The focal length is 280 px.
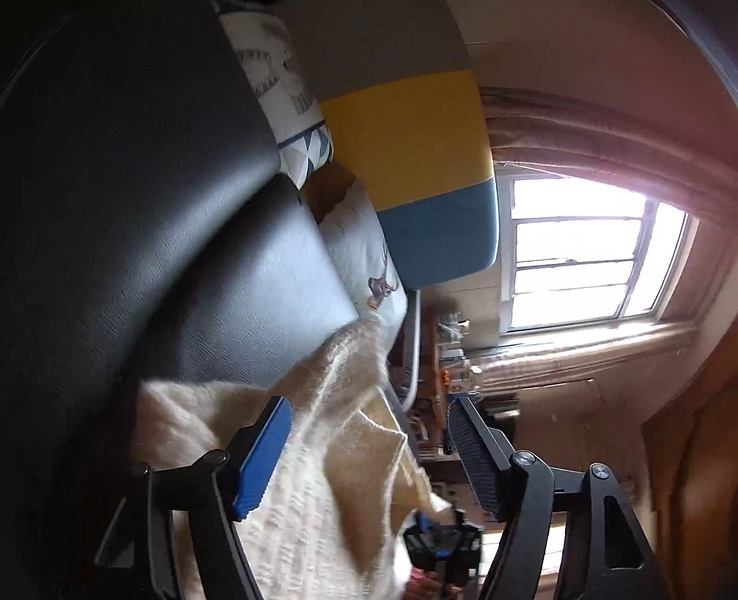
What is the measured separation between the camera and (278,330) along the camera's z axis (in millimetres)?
237

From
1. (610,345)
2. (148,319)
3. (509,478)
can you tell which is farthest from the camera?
(610,345)

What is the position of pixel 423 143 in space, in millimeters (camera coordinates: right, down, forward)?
(148, -488, 658)

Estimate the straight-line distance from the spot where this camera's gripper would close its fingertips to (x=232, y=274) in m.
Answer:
0.135

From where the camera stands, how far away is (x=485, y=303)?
1.483 metres

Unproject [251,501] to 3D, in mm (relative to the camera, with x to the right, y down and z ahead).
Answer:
(-36, 54, 68)

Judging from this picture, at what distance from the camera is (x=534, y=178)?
3.114ft

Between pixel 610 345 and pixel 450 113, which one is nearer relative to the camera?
pixel 450 113

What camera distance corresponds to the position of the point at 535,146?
0.693 meters

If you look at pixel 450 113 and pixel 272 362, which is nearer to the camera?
pixel 272 362

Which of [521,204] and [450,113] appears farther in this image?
[521,204]

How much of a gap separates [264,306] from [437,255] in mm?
819

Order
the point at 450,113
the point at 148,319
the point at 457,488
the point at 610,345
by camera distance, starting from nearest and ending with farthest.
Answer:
the point at 148,319
the point at 450,113
the point at 610,345
the point at 457,488

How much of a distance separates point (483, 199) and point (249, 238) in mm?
819

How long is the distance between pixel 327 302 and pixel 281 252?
98mm

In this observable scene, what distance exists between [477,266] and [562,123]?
0.652 metres

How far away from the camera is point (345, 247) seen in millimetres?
649

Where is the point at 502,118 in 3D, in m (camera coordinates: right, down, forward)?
(0.440, -0.671, 0.682)

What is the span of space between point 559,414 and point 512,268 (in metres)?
2.107

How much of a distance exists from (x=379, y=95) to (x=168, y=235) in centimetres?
68.7

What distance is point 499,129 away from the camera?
27.71 inches

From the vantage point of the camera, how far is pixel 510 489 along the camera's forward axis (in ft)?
0.212

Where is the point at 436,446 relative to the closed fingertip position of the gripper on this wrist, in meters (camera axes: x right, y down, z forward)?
(0.444, 0.798, 1.598)

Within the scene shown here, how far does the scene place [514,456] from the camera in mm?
70

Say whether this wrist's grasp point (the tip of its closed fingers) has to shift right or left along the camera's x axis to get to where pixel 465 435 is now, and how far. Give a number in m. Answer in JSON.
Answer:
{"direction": "right", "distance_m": 0.036}

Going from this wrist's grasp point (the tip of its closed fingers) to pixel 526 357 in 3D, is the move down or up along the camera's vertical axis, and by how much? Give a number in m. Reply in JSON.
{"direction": "down", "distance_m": 0.186}

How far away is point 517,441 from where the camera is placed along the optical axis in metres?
2.583
